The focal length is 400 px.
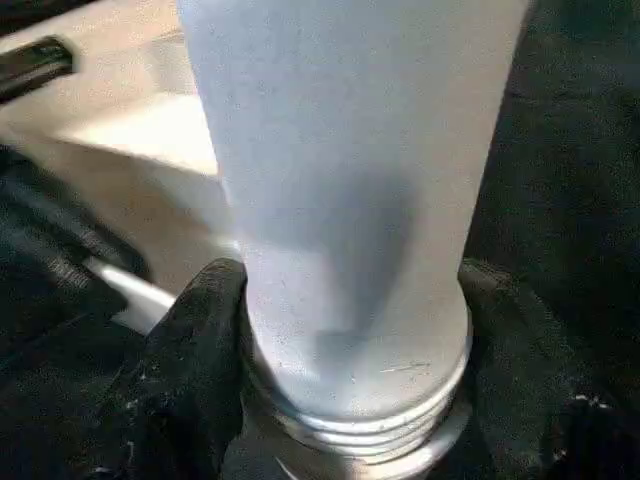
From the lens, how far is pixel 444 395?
76mm

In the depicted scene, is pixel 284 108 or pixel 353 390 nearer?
pixel 284 108

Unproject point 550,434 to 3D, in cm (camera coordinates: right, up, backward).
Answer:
(3.6, -3.0, -6.1)

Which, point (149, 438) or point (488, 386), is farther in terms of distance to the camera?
point (488, 386)

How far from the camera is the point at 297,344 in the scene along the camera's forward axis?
0.072m

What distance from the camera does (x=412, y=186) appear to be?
0.174ft

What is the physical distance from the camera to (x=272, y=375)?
0.077 m

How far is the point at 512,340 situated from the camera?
6.9cm

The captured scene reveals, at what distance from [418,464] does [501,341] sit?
0.032 m

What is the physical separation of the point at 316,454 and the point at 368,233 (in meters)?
0.052

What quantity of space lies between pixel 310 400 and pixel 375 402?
12 millimetres

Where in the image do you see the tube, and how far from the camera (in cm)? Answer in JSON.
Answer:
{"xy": [339, 180], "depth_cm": 5.1}

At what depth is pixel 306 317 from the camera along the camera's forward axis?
0.068m

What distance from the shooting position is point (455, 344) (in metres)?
0.075

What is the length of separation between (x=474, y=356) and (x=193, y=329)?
0.054 metres

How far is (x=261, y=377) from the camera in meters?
0.079

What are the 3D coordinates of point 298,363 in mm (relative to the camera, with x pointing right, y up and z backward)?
(-4, -23, -74)
